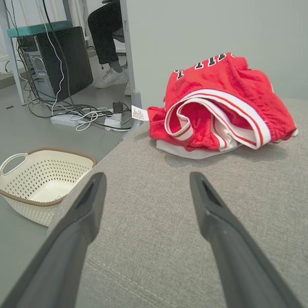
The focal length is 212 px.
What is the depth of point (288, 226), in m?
0.190
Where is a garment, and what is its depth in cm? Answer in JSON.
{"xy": [221, 107], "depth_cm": 26.3}
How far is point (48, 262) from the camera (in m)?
0.062
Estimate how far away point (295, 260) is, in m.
0.167
